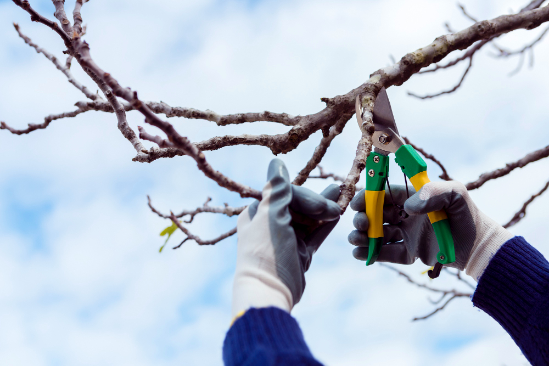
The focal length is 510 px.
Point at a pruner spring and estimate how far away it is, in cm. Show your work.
Location: (395, 205)
Edge pixels: (388, 174), (402, 218)
Span in pixels = √((402 - 388)² + (218 - 174)²) = 46 px
Actual span ≈ 5.1 cm
Distance from the camera = focal length × actual span / span in pixels = 510 × 5.1 / 46 = 56.5 cm
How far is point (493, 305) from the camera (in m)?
0.535
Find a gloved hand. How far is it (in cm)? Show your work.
Location: (421, 232)
Edge pixels: (354, 220), (512, 235)
Span in pixels = √((512 - 354)² + (235 - 220)²) = 159 px
Actual span ≈ 17.0 cm
Distance from the camera = focal length × actual span / span in pixels = 510 × 17.0 / 159 = 54.5 cm
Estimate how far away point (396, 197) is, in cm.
57.8
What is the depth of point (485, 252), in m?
0.537
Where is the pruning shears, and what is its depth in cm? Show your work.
Location: (381, 174)
Edge pixels: (358, 95), (429, 276)
Span in pixels = √((429 - 358)² + (276 - 95)²) = 194 px
Actual span ≈ 20.5 cm
Distance from the camera = focal length × actual span / span in pixels = 510 × 20.5 / 194 = 53.9 cm
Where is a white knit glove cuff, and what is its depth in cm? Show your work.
Location: (486, 247)
Edge pixels: (471, 276), (497, 223)
Span in pixels = √((497 - 471)² + (276 - 223)²) = 59 px
Actual span ≈ 6.3 cm
Distance from the camera = focal length × actual span / span in pixels = 510 × 6.3 / 59 = 54.5 cm
